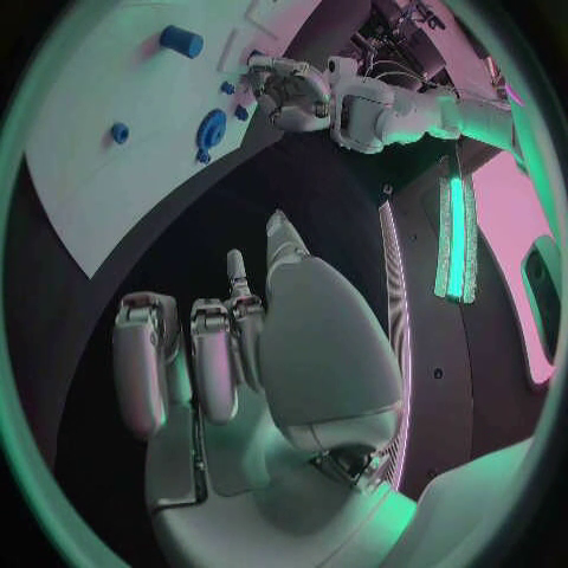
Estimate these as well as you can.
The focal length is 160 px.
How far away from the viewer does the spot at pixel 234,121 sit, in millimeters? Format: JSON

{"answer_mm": 249}

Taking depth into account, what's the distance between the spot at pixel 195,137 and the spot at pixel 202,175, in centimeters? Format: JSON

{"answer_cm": 13}

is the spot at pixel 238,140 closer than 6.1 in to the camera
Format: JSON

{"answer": false}

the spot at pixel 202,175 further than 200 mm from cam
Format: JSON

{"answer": true}

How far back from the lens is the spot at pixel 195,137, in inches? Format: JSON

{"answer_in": 7}

